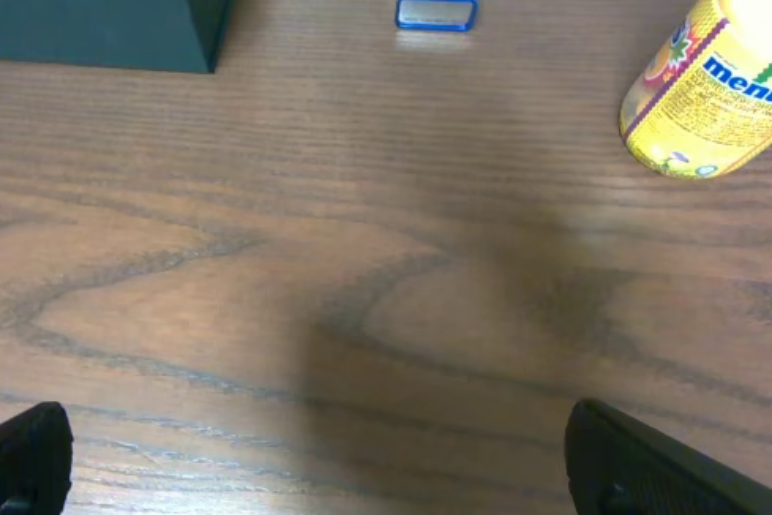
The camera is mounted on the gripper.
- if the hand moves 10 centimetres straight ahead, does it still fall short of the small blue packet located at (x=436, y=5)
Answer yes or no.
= yes
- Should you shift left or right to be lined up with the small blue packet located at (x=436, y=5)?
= right
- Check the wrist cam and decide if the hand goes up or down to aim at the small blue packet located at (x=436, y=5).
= up
